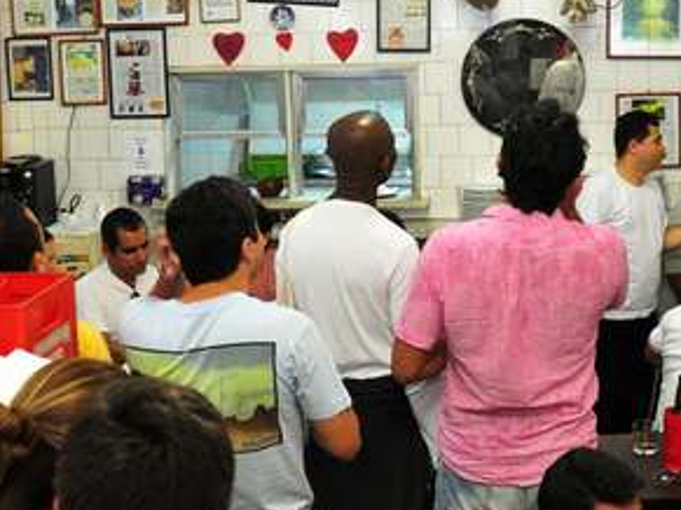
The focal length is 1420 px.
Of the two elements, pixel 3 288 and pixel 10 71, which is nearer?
pixel 3 288

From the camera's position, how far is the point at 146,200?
834 centimetres

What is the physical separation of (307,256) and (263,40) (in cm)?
404

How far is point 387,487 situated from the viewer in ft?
15.0

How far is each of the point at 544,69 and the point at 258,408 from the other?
507 cm

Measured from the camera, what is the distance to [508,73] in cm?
814

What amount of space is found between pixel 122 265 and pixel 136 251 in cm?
8

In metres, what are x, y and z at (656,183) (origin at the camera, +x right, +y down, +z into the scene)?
(1.67, -0.38, 7.43)

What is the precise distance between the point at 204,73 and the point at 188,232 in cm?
499

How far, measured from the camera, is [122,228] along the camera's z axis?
5752 millimetres

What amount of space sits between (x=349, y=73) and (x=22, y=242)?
4255 millimetres

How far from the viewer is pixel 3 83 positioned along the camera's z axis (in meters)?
8.38

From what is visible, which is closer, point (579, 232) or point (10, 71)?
point (579, 232)

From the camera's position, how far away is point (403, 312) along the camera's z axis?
13.8 ft

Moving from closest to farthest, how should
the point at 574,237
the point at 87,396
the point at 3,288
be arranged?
the point at 87,396, the point at 3,288, the point at 574,237

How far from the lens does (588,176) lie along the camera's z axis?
7330 mm

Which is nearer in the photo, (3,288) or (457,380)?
(3,288)

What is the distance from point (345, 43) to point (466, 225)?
4.35 m

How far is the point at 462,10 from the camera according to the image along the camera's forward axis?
813 cm

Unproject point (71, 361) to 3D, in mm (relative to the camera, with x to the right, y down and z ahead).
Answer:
(-476, 187, 2567)

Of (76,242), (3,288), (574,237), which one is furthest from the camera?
(76,242)

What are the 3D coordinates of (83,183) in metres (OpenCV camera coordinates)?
(-1.52, -0.43, 8.47)

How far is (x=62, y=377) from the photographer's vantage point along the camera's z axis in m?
2.50
